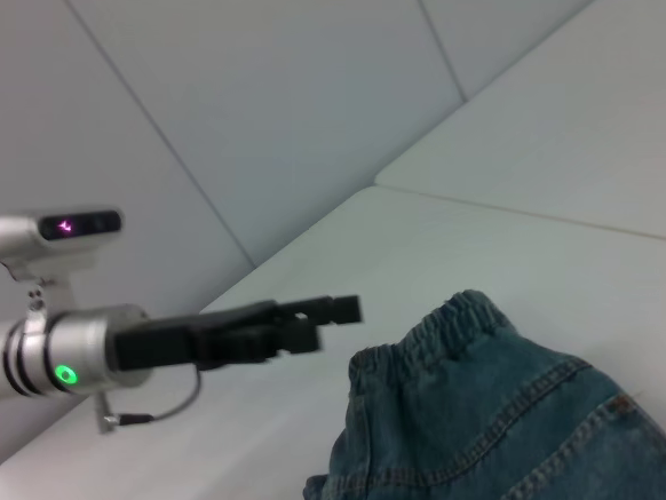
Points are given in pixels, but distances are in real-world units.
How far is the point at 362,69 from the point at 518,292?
0.47 m

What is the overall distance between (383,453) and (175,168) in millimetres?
533

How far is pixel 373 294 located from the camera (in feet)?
2.27

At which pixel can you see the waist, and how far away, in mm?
[437, 340], 461 mm

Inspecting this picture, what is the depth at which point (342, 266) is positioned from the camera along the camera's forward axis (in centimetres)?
78.0

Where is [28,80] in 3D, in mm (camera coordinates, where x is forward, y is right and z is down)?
(761, -327, -182)

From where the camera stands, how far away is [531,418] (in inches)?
15.53

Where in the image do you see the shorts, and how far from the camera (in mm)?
[494, 430], 405 mm

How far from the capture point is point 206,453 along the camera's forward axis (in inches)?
24.20

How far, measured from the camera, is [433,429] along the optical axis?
1.406 ft

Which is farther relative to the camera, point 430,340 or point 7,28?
point 7,28

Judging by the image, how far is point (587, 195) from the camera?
63.8cm

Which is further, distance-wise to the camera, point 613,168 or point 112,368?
point 613,168

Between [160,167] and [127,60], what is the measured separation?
0.13 meters

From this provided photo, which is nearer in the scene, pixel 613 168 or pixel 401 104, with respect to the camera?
pixel 613 168

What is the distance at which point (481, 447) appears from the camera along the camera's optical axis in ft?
1.33

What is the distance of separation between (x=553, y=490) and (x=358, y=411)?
0.440ft

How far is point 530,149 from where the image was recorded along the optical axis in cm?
77.5

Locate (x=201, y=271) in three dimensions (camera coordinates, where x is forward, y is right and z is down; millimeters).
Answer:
(896, -168, 28)
